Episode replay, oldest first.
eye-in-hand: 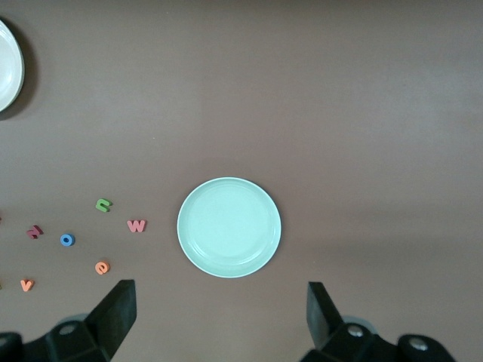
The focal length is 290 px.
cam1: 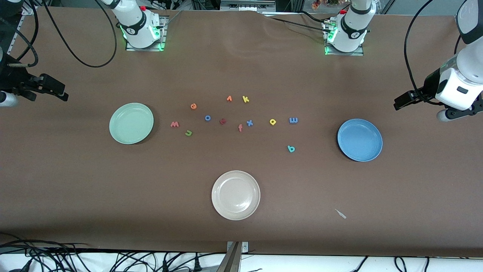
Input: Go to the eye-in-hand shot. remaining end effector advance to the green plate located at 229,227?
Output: 0.404 m
